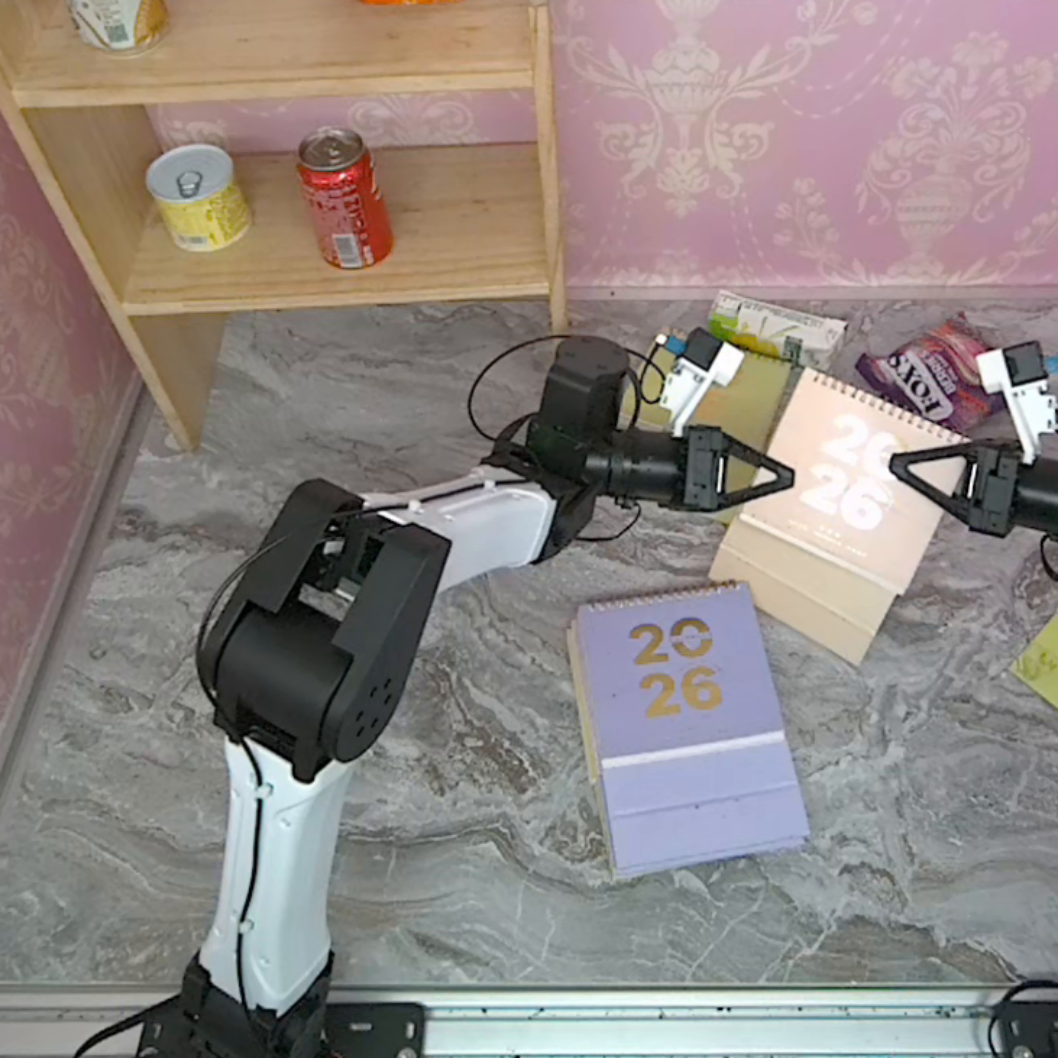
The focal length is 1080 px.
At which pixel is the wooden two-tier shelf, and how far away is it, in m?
(242, 26), 0.821 m
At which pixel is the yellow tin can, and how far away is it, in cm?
(197, 190), 93.8 cm
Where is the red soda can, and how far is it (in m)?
(348, 194), 0.883 m
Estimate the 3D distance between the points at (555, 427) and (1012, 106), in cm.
60.5
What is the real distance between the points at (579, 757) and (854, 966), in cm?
26.0
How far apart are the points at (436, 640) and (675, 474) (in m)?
0.29
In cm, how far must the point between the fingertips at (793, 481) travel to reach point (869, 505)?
6.4
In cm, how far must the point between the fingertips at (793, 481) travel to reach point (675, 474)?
10.8
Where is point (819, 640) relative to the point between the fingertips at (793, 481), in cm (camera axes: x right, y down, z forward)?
2.8, 13.9, 3.6
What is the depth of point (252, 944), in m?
0.62
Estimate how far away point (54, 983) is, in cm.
79.7
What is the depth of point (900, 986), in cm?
78.9
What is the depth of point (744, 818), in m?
0.83
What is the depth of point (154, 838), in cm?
85.9
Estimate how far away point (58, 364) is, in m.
1.06
